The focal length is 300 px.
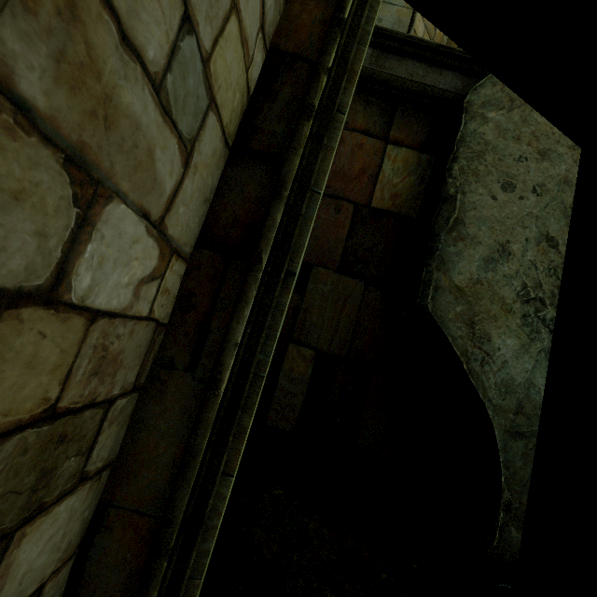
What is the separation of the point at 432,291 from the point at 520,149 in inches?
91.4

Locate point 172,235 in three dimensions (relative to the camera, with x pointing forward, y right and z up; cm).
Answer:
(137, -58, 29)

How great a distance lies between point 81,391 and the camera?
3.44 feet

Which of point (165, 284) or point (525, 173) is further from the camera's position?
point (525, 173)

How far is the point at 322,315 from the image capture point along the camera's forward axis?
431 centimetres

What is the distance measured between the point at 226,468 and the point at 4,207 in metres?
1.46

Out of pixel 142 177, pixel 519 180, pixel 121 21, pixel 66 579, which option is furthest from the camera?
pixel 519 180

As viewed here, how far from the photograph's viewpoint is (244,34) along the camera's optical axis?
1.48 metres

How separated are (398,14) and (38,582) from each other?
26.2 ft

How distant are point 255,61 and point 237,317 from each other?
58.0 inches

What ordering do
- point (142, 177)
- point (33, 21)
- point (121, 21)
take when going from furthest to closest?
point (142, 177) → point (121, 21) → point (33, 21)

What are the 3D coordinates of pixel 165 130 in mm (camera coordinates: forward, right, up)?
(1082, -482, 610)

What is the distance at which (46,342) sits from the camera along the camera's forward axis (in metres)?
0.83

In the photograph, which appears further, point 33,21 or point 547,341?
point 547,341

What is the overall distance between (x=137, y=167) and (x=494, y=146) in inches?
189

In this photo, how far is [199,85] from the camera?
48.3 inches

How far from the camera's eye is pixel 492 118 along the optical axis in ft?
13.9

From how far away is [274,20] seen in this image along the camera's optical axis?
183cm

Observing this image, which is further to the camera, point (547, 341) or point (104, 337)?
point (547, 341)

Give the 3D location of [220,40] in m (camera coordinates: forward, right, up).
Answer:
(1.30, -0.34, 1.12)

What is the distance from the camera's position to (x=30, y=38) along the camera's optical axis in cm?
58

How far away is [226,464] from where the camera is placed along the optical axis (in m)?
1.58

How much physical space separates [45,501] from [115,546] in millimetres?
590
